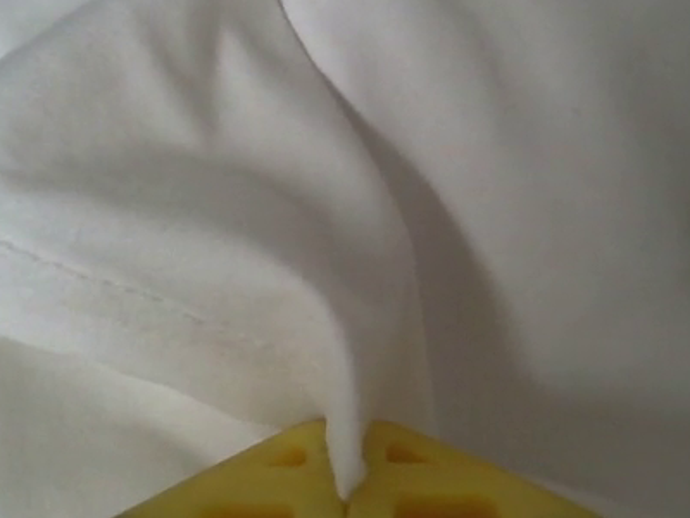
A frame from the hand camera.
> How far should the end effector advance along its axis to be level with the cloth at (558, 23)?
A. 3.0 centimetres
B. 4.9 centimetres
B
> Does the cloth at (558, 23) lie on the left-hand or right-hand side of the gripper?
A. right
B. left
A
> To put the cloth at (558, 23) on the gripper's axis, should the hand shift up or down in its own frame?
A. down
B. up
B
